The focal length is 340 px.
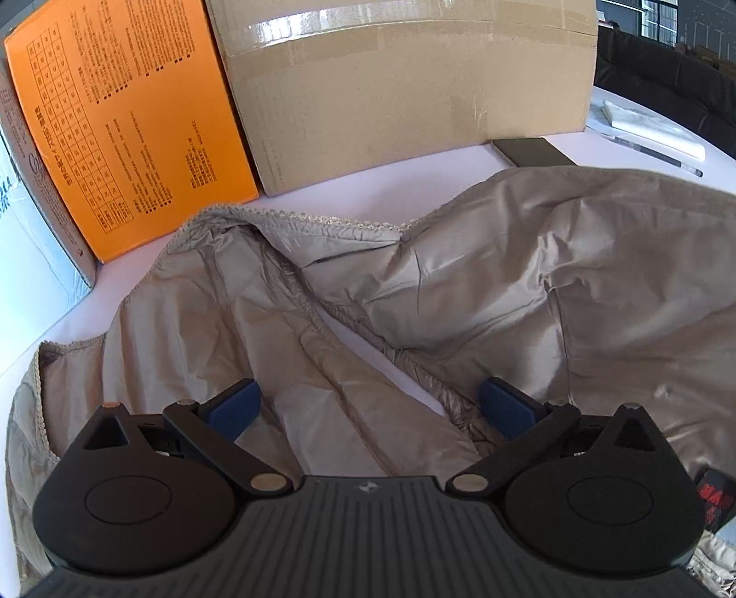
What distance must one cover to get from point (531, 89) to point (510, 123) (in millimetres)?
49

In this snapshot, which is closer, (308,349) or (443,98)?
(308,349)

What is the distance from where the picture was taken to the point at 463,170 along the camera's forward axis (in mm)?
297

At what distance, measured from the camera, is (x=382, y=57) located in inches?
9.43

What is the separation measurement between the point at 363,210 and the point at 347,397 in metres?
0.171

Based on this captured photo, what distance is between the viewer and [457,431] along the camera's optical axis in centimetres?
11.6

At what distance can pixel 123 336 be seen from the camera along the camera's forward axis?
0.181 m

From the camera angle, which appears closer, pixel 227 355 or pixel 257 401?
pixel 257 401

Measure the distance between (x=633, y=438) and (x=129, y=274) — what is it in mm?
365

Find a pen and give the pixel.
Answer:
[658, 154]

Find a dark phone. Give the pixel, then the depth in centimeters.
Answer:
[534, 152], 30.1 centimeters

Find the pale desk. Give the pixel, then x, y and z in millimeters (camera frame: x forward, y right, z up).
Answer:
(368, 193), at (286, 0, 91)

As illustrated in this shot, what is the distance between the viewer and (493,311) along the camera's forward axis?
13.8cm

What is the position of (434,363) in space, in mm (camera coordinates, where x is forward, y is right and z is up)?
(162, 31, -30)

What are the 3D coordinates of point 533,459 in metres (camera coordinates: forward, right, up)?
(0.066, 0.037, -0.036)

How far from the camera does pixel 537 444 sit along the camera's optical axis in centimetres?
7.0

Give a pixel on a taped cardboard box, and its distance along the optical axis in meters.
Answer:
[405,92], 0.269 meters

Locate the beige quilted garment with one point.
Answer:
[460, 295]

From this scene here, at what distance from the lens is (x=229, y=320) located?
0.598ft

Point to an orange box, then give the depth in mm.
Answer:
[124, 124], 215 mm

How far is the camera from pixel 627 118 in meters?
0.377

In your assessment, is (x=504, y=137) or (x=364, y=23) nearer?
(x=364, y=23)

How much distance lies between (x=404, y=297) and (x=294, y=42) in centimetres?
21.8
